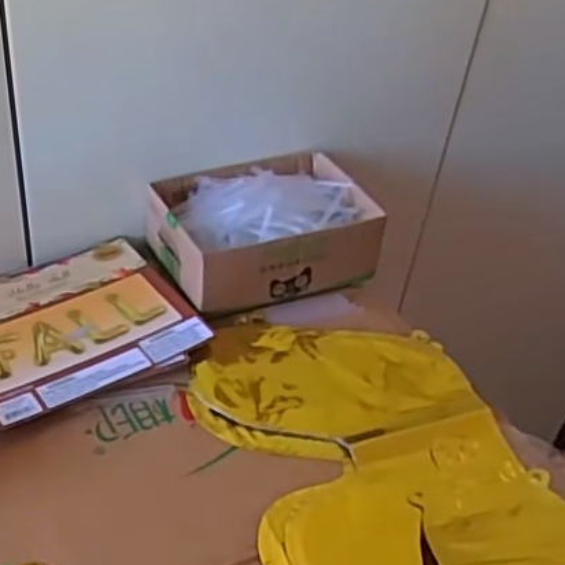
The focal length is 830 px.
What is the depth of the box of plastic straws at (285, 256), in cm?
75.2
